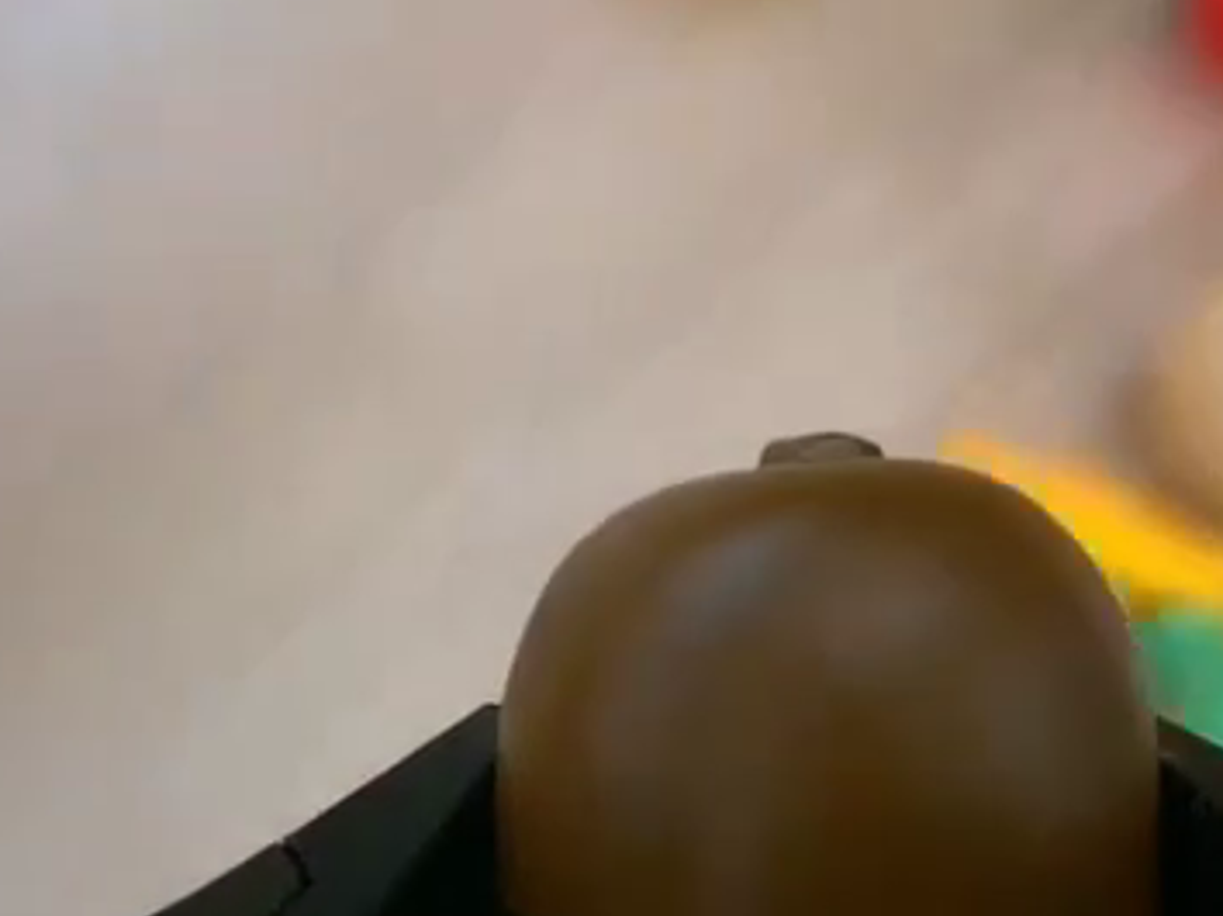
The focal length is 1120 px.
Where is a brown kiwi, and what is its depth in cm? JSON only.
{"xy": [823, 800], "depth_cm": 7.2}
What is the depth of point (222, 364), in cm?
20.4
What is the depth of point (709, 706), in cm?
7.4
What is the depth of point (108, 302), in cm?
20.4
